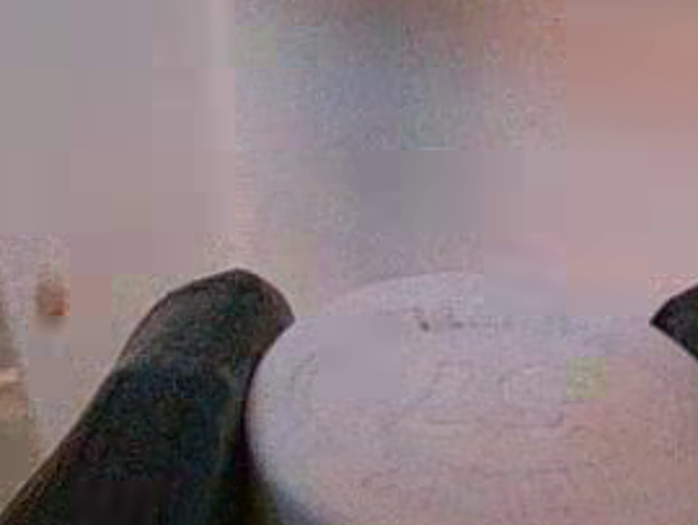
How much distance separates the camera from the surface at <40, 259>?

Close to 30.6 centimeters.

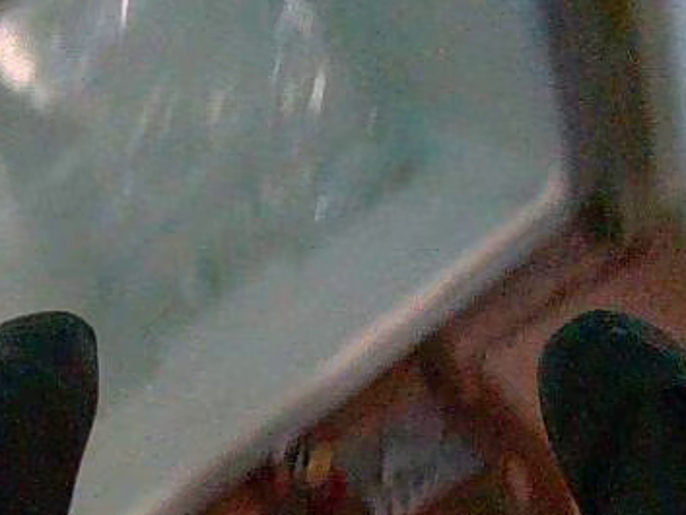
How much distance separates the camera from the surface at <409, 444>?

Close to 66.6 centimeters.

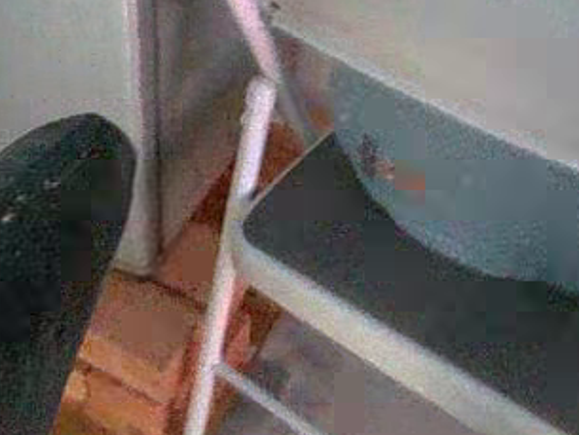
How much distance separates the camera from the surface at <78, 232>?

Close to 8.5 centimeters.

